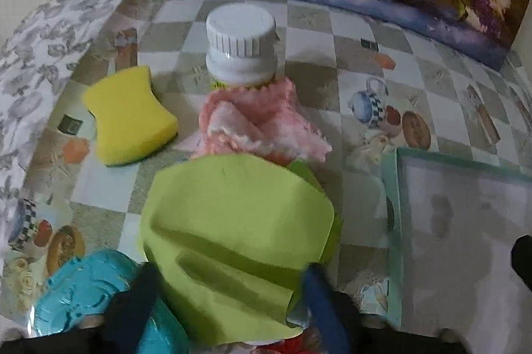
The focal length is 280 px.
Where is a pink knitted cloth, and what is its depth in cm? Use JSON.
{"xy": [258, 121], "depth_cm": 21.9}
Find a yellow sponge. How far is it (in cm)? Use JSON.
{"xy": [135, 125], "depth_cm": 22.8}
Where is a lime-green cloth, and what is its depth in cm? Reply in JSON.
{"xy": [230, 229], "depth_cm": 14.4}
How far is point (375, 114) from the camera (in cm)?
25.6
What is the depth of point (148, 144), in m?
0.229
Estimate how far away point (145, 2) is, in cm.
33.3
